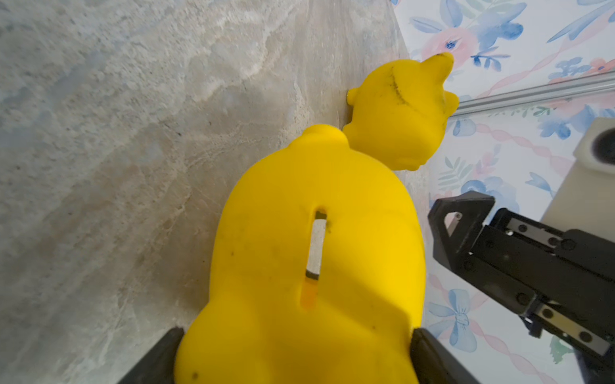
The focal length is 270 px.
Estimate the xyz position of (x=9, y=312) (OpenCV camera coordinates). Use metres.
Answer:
(-0.097, 0.036, 0.083)

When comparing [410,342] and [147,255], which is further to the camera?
[147,255]

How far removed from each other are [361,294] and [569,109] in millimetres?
913

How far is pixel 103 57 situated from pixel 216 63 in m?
0.061

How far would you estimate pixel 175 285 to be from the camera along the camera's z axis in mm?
130

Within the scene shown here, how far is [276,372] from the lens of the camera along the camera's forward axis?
0.265 feet

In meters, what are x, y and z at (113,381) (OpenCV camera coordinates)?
(-0.080, 0.073, 0.107)

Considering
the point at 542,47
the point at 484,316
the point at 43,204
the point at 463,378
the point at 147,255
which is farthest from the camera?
the point at 484,316

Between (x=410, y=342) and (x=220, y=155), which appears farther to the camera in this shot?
(x=220, y=155)

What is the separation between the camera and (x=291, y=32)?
0.730ft

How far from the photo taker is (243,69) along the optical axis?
0.175 metres

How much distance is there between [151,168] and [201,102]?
0.150 ft

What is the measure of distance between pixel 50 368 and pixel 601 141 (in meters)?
0.308

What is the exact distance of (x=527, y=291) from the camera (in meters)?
0.188

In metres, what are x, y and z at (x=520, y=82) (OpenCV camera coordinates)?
(0.557, -0.270, 0.711)

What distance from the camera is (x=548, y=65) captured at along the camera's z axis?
0.651 m

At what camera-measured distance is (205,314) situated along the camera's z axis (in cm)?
8.2

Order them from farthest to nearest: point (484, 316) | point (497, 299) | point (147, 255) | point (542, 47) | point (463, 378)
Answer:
1. point (484, 316)
2. point (542, 47)
3. point (497, 299)
4. point (147, 255)
5. point (463, 378)

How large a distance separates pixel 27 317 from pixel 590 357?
28.7 cm

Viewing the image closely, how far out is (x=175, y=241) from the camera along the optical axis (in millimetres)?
131

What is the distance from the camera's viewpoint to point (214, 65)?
15.5 cm

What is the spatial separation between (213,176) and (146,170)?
0.037 m

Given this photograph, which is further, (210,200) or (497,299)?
(497,299)
